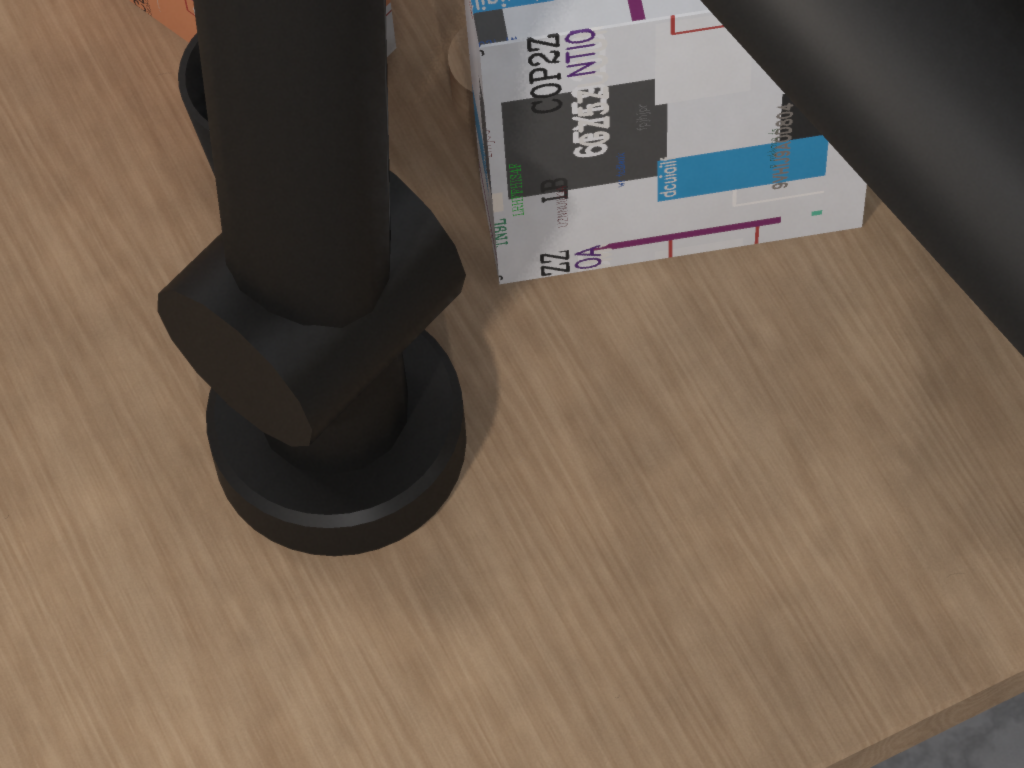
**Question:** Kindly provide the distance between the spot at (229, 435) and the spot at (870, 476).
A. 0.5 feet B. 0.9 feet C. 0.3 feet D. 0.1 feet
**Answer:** B.

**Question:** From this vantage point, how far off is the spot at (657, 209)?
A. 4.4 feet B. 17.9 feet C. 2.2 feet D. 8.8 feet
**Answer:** A.

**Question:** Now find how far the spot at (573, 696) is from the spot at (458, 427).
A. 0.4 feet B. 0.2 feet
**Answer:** A.

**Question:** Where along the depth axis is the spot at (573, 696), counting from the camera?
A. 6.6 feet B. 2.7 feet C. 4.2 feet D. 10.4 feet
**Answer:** C.

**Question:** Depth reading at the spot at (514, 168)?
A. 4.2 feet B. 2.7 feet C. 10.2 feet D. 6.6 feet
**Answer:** A.

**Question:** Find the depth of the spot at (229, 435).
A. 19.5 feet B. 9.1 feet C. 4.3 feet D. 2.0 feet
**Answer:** C.

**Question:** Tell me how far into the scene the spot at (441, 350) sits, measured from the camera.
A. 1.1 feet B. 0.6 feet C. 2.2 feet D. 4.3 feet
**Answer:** D.

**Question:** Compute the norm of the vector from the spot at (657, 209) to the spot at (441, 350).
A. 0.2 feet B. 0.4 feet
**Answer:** B.

